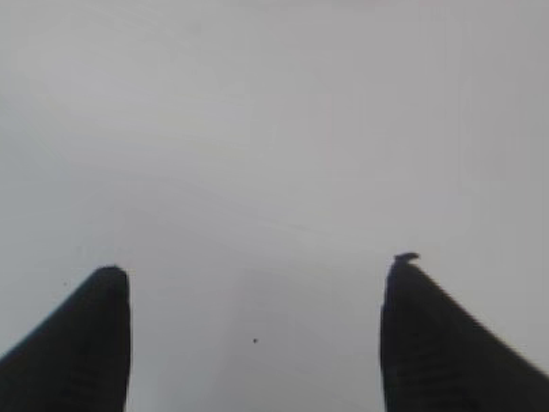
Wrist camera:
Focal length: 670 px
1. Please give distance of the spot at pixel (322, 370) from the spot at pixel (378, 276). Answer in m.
It's about 0.050 meters.
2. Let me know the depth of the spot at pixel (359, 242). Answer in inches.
The camera is 12.6 inches from the spot at pixel (359, 242).
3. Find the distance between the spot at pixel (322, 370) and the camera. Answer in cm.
About 32.0 centimeters.
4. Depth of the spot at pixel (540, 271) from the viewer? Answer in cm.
The camera is 33.4 centimeters from the spot at pixel (540, 271).
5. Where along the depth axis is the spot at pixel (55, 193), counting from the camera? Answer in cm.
29.8 centimeters.
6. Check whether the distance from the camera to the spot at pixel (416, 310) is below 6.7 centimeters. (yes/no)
no
